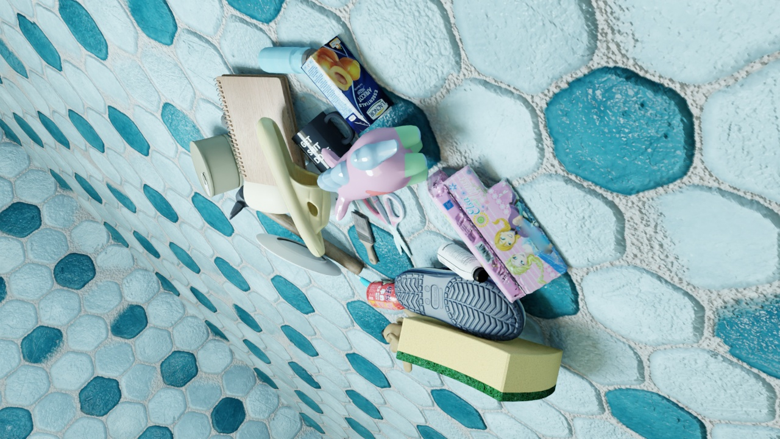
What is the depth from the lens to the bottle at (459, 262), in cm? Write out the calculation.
Edges: (440, 246), (487, 279)
True size across the line of sight ≈ 9.6 cm
Apparent size = √((487 − 440)² + (279 − 246)²) = 57 px
Focal length ≈ 560 px
Distance = focal length × true size ÷ apparent size = 560 × 9.6 ÷ 57 = 94.3 cm
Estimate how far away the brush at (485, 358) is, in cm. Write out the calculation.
Edges: (391, 343), (556, 381)
True size across the line of sight ≈ 30.2 cm
Apparent size = √((556 − 391)² + (381 − 343)²) = 169 px
Distance = focal length × true size ÷ apparent size = 560 × 30.2 ÷ 169 = 100.1 cm
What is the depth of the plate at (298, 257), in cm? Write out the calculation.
Edges: (256, 236), (341, 272)
True size across the line of sight ≈ 20.9 cm
Apparent size = √((341 − 256)² + (272 − 236)²) = 92 px
Distance = focal length × true size ÷ apparent size = 560 × 20.9 ÷ 92 = 127.2 cm
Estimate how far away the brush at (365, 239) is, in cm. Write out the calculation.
Edges: (358, 210), (374, 264)
True size across the line of sight ≈ 11.5 cm
Apparent size = √((374 − 358)² + (264 − 210)²) = 56 px
Distance = focal length × true size ÷ apparent size = 560 × 11.5 ÷ 56 = 115.0 cm
